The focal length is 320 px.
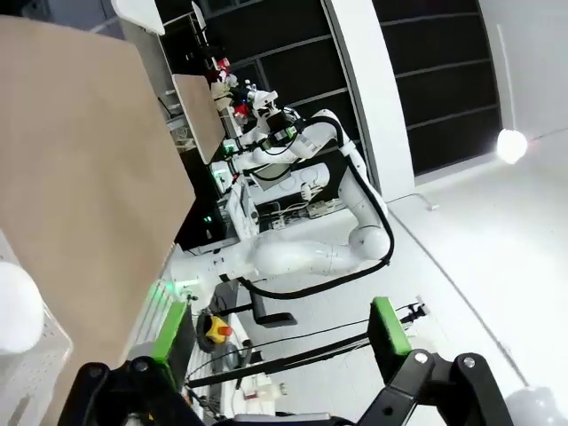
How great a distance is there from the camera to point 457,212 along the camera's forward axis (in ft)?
14.061

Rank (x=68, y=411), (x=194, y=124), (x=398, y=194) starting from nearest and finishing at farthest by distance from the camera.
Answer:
1. (x=68, y=411)
2. (x=194, y=124)
3. (x=398, y=194)

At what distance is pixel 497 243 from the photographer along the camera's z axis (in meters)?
3.444

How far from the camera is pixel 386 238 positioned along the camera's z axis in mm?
956

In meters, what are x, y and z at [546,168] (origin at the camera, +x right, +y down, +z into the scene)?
(4.485, -0.869, 4.089)

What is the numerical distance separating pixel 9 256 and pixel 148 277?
36.1 centimetres

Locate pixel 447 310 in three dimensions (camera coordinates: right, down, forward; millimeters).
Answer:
(1722, 944, 2952)

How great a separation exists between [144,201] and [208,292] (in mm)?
449

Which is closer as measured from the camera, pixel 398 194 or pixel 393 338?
pixel 393 338

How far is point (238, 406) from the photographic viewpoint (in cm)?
103.4

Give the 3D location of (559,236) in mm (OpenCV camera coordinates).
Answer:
(3567, 221, 3017)

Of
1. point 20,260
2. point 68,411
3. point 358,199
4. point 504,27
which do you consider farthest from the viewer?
point 504,27

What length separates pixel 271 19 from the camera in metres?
4.512

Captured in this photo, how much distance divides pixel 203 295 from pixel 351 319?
262.8 centimetres

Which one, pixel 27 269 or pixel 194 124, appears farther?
pixel 194 124

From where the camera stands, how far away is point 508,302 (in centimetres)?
270.4

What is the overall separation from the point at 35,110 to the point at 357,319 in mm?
3393

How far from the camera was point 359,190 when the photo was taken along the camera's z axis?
3.250ft

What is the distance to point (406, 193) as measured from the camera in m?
5.490

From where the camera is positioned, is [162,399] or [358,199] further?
[358,199]

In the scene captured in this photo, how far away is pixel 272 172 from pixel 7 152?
2014 millimetres

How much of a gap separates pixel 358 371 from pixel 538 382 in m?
1.724

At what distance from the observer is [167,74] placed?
4.194m
